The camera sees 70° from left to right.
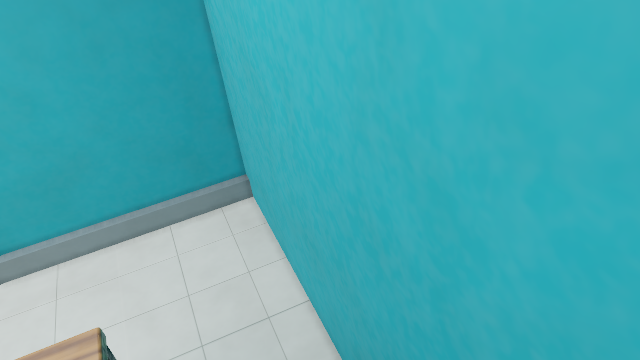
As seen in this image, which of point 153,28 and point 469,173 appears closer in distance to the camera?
point 469,173

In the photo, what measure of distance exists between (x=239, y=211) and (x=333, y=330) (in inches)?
41.79

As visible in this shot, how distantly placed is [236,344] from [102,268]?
0.923 metres

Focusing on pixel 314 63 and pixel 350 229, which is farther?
pixel 350 229

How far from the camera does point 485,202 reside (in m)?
0.592

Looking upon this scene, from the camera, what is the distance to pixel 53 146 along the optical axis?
215.9 cm

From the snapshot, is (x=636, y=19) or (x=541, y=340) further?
(x=541, y=340)

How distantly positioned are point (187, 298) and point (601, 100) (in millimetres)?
2067

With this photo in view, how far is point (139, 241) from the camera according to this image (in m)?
2.510

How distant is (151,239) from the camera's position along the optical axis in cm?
251.3

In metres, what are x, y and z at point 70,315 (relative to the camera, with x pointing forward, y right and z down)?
(2.147, -1.174, 0.637)

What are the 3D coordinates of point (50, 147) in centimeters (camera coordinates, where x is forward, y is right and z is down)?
(215.6, -127.3, -15.4)

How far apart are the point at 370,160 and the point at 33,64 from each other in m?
1.748

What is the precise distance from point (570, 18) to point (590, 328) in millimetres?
323

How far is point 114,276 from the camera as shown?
2.319 m

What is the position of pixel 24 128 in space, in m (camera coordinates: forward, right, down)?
(2.065, -1.337, -0.233)

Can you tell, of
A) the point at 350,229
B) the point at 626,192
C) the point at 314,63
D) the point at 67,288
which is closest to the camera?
the point at 626,192

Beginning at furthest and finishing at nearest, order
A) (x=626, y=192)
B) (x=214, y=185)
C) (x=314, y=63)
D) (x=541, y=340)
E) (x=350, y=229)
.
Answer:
(x=214, y=185) > (x=350, y=229) > (x=314, y=63) > (x=541, y=340) > (x=626, y=192)

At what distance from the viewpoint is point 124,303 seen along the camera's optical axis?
7.126ft

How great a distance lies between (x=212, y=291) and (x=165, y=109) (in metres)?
0.930

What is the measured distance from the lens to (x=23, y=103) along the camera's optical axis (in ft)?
6.596

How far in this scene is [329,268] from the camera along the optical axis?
1518 mm

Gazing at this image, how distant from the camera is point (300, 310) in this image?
2040 millimetres
